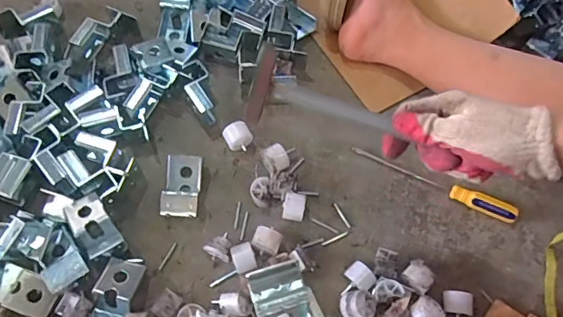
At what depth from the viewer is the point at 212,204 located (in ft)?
2.026

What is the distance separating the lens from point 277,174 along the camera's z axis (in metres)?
0.614

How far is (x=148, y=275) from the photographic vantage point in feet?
1.894

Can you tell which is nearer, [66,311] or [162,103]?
[66,311]

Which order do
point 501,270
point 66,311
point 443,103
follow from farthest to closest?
1. point 501,270
2. point 66,311
3. point 443,103

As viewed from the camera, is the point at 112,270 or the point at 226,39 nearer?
the point at 112,270

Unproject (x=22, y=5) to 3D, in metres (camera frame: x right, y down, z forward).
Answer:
(-0.404, -0.239, 0.740)

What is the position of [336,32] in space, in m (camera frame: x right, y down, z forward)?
(0.083, -0.192, 0.722)

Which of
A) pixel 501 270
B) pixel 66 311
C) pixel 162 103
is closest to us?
pixel 66 311

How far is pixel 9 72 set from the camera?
651mm

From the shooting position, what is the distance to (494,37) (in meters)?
0.710

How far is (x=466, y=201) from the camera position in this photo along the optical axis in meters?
0.622

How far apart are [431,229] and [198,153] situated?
0.323 meters

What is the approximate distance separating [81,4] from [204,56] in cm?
22.2

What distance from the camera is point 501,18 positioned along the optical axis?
69.2 cm

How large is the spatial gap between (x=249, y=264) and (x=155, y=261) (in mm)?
117

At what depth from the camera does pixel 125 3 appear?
0.762 meters

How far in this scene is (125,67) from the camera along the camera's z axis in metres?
0.656

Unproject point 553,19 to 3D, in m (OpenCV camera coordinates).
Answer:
(0.399, -0.205, 0.697)

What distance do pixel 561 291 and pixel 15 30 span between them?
823 mm

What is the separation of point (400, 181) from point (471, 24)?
0.273 meters

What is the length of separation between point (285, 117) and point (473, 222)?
287mm

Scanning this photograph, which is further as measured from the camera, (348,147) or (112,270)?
(348,147)
